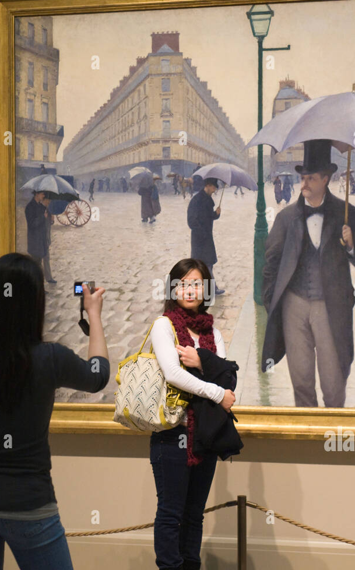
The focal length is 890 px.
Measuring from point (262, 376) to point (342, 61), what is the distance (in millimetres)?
2255

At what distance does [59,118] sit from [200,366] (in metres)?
2.39

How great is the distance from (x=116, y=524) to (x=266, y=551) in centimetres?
111

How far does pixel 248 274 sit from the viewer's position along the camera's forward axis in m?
6.31

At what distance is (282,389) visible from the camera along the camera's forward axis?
6.20 metres

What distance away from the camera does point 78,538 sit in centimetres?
647

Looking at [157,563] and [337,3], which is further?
[337,3]

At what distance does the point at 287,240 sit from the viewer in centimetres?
624

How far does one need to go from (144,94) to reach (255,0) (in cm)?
101

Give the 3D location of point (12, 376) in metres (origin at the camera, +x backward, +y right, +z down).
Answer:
(-3.05, -0.57, 0.31)

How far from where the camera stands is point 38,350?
10.3ft

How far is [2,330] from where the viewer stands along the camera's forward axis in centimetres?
310

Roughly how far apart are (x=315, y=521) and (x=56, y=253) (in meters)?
2.69

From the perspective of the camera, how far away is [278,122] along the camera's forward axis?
6.25m

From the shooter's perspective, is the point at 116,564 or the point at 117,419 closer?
the point at 117,419

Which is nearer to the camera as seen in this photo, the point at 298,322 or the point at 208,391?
the point at 208,391

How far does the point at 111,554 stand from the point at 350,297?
254cm

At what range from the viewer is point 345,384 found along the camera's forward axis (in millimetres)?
6111

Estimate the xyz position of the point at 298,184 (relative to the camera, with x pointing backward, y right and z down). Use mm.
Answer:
(-6224, 847, -702)

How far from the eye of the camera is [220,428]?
5.17m

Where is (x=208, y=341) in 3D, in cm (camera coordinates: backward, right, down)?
(-542, 19, 34)
